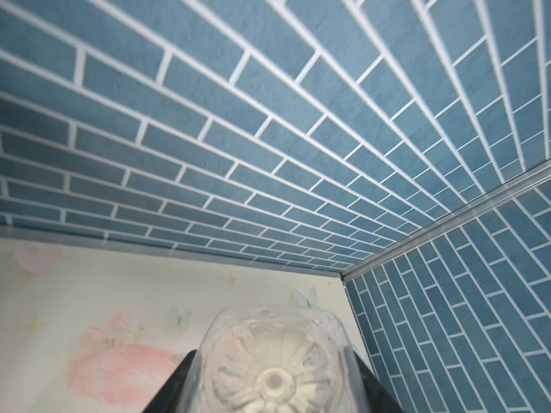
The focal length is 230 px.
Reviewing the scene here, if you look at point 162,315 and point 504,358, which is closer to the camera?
point 162,315

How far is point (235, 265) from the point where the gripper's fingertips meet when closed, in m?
0.49

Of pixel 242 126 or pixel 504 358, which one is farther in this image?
pixel 504 358

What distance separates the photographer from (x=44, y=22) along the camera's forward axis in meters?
0.20

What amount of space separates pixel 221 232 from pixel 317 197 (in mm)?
213

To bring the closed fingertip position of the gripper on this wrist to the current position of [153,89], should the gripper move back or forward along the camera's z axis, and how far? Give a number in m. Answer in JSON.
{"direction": "forward", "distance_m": 0.163}

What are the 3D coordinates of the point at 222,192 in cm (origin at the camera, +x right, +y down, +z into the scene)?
(-9.3, -2.0, 39.8)

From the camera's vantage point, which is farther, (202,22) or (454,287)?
(454,287)

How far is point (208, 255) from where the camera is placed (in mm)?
541

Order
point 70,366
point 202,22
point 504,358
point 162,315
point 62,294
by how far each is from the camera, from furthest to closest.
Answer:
point 504,358 → point 162,315 → point 62,294 → point 70,366 → point 202,22

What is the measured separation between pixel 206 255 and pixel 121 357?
0.791ft

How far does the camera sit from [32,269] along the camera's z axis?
32.3cm

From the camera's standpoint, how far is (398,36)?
26.9 cm

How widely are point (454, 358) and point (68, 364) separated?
33.17 inches

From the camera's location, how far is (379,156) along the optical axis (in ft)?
1.36

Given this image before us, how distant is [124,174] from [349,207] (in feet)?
1.41

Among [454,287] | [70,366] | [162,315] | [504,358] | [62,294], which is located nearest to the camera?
[70,366]

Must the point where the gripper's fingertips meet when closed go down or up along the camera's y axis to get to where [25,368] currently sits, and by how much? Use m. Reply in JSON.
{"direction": "down", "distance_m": 0.131}

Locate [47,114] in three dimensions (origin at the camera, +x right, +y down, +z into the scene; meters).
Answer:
(-0.243, -0.091, 0.247)

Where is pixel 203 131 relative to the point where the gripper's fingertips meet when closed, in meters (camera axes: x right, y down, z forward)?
(-0.091, -0.146, 0.212)

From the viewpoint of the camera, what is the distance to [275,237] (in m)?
0.56

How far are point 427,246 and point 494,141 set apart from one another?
36.1 centimetres

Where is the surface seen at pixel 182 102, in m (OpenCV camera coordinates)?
(-0.107, -0.109, 0.269)

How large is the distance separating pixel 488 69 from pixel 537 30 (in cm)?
4.7

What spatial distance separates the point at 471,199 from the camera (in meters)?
0.64

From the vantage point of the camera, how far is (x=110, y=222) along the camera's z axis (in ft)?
1.29

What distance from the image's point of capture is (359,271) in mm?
846
